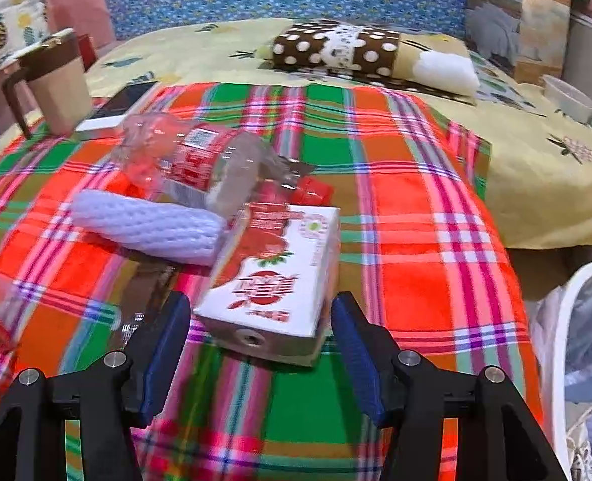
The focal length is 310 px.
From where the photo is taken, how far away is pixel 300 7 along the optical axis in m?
1.017

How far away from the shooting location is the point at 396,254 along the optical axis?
0.182 metres

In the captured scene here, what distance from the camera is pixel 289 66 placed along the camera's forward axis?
2.048 ft

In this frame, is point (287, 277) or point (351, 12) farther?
point (351, 12)

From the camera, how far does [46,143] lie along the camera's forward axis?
0.285 m

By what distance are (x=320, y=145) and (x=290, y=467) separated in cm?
23.6

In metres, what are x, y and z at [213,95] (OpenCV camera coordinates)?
(-0.091, -0.165, 0.316)

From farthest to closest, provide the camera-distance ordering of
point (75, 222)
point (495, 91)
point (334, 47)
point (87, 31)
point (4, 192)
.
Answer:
point (87, 31)
point (495, 91)
point (334, 47)
point (4, 192)
point (75, 222)

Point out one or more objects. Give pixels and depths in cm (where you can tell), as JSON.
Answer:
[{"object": "white foam net sleeve", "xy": [150, 226]}, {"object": "red-and-white drink carton", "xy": [280, 276], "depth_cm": 11.6}, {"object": "red label", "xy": [195, 161], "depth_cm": 16.5}, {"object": "dotted pillow", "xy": [336, 45], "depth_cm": 56.9}]

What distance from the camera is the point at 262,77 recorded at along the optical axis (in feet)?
1.984

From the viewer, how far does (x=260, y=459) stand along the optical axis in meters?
0.109

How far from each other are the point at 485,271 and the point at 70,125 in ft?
1.508

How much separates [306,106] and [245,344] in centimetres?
25.0

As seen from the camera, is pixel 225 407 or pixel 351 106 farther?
pixel 351 106

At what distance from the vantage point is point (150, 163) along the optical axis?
0.178 meters

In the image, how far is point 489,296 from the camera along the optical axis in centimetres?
15.8

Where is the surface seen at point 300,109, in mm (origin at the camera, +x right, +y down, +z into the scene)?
(6, -129, 288)

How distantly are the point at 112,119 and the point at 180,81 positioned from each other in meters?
0.382
